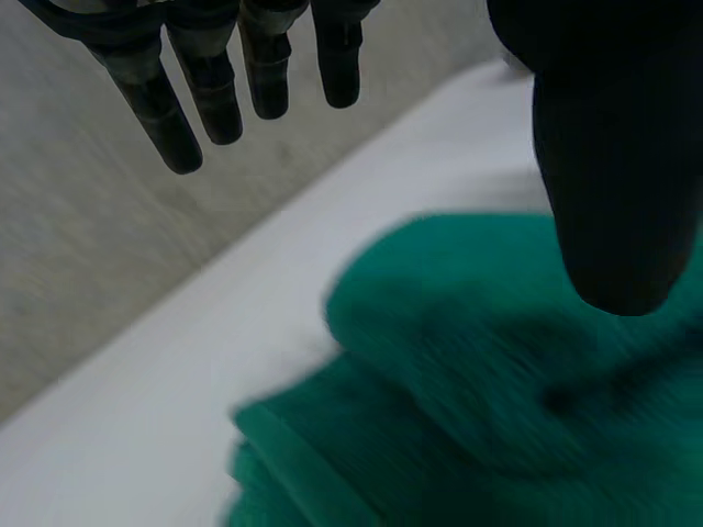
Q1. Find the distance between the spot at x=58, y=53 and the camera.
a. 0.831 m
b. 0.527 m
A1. b

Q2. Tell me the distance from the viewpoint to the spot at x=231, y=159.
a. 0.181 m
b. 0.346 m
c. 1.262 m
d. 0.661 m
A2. d

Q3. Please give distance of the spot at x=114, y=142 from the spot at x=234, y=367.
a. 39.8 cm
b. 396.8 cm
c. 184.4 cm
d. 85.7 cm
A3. a

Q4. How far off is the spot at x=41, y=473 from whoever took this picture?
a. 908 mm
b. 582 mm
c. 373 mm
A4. c

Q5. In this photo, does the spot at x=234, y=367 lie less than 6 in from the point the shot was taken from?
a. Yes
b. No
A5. b

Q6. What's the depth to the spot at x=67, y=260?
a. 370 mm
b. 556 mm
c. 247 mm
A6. b

